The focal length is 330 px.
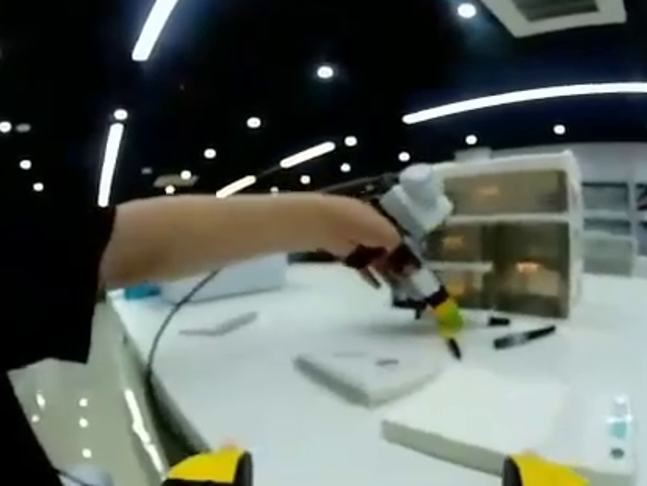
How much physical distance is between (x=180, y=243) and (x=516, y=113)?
5145 millimetres

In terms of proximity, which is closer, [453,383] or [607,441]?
[607,441]

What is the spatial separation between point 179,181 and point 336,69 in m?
3.27

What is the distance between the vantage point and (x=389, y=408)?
20.3 centimetres

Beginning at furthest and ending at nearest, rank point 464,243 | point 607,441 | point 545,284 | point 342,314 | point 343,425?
point 342,314 > point 464,243 > point 545,284 > point 343,425 > point 607,441

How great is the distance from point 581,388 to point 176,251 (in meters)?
0.39

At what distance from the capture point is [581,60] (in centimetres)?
225.3

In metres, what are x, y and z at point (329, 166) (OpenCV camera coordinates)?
(0.079, -1.348, 5.794)

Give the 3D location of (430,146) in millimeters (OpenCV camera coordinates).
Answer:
(1731, -1696, 5307)

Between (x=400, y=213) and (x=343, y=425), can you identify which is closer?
(x=343, y=425)

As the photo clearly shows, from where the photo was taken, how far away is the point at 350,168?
5705mm

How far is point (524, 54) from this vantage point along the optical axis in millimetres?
2528

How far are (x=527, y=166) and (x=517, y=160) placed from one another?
1.6 cm

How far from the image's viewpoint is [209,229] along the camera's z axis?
0.33 metres

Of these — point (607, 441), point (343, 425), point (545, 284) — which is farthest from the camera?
point (545, 284)

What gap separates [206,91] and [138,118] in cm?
109.4

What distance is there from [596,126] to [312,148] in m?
4.50

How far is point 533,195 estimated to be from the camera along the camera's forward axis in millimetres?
367

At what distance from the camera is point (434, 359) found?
0.933ft

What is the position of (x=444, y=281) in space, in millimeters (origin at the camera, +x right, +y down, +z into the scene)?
(181, 56, 475)

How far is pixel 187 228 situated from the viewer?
321 mm

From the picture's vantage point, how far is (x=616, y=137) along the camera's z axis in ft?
11.05

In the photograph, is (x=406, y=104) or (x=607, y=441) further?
(x=406, y=104)
